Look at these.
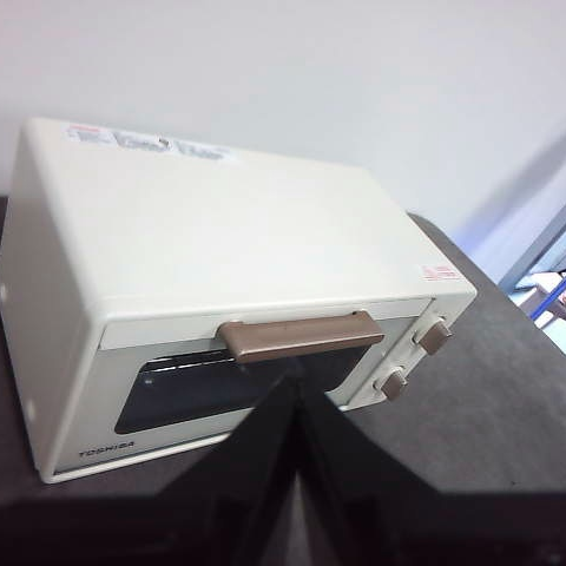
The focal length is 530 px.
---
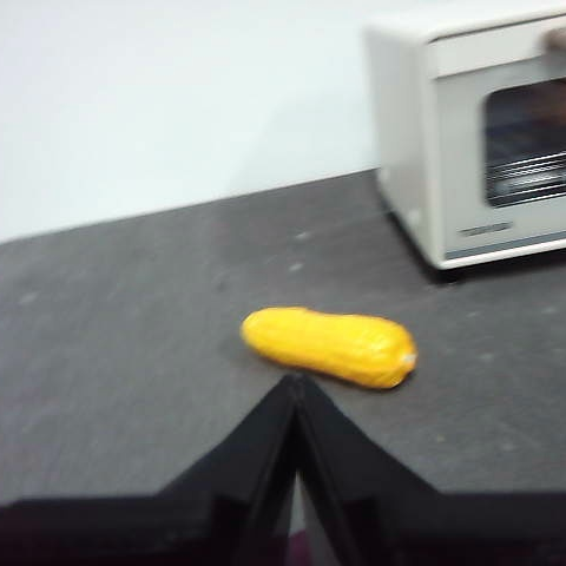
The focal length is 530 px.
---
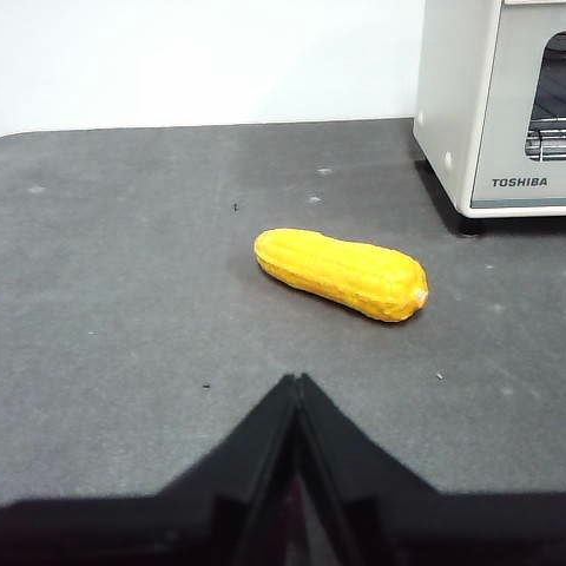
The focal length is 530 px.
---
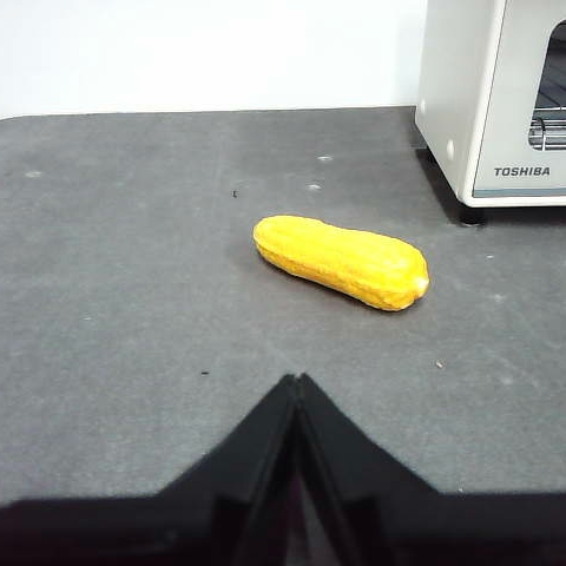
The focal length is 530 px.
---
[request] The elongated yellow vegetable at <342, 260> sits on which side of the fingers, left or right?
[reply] Right.
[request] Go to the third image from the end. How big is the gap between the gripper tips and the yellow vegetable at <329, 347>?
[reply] Around 23.0 centimetres.
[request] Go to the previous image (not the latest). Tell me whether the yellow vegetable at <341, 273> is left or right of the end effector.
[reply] Right.
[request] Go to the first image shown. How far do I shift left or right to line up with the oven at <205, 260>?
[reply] Left by 6.1 centimetres.
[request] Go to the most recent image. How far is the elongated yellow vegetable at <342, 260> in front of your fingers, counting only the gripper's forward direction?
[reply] Around 21.8 centimetres.
